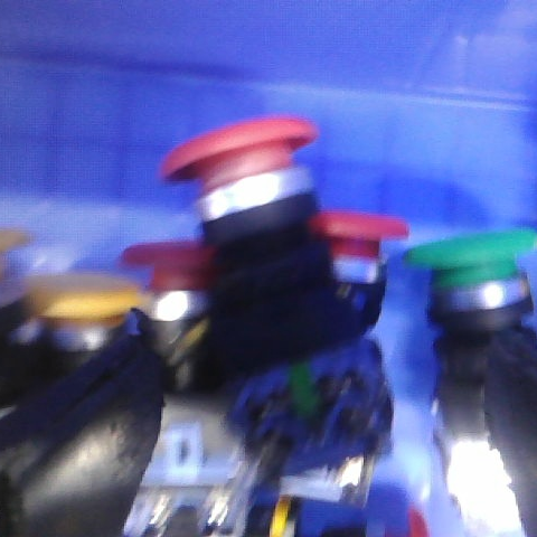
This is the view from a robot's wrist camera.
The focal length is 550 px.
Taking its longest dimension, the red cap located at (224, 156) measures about 4 centimetres.
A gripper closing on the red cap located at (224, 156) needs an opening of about 1 centimetre.
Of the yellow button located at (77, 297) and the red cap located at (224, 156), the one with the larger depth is the yellow button.
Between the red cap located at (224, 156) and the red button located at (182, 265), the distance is 3 centimetres.
